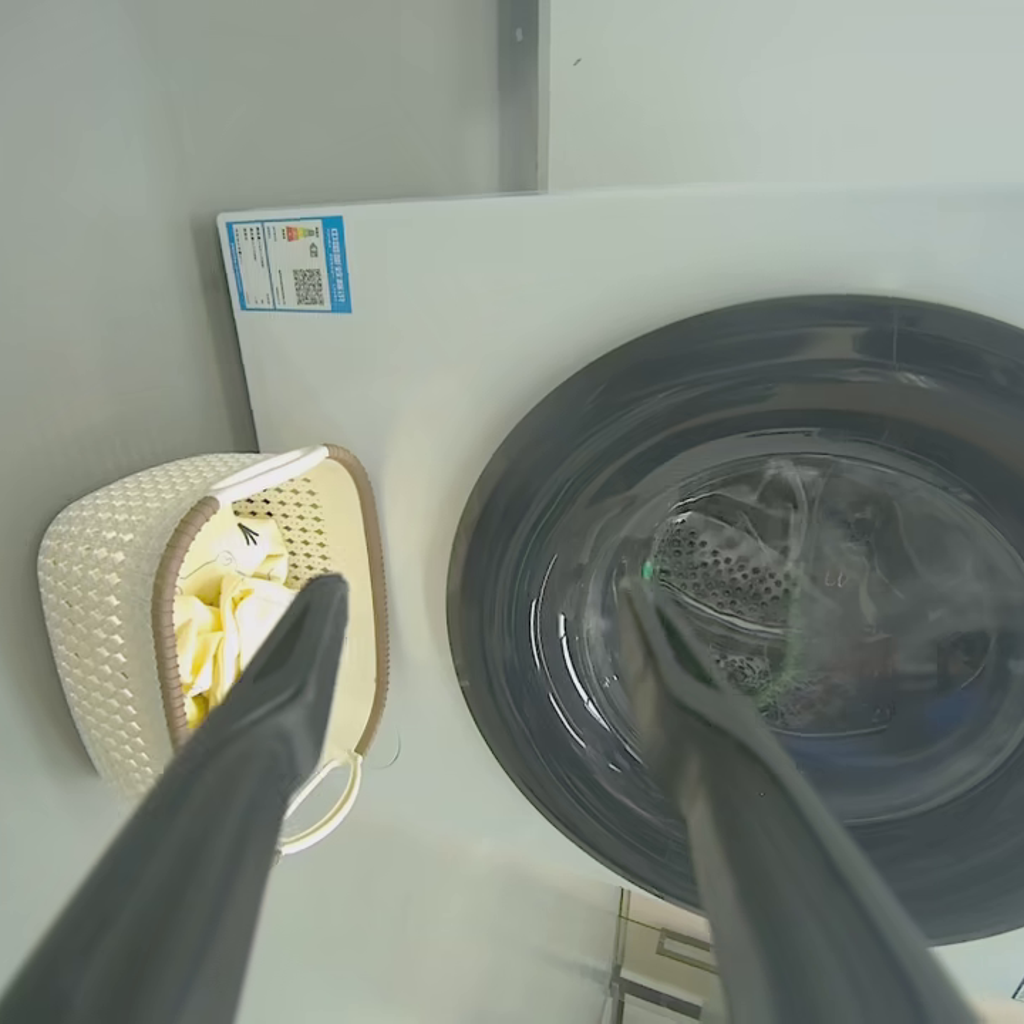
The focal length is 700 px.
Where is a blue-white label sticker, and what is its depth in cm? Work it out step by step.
Pixel: (289, 260)
Opposite edges: (286, 219), (291, 311)
Size in the image = √((291 - 286)² + (311 - 219)²) = 92 px
True size ≈ 6.6 cm
Depth = focal length × true size / size in the image = 700 × 6.6 / 92 = 50.2 cm
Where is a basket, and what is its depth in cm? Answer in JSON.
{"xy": [118, 538], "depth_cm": 41.3}
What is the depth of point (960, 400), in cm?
36.9
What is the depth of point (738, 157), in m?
0.869
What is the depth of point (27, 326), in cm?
43.3
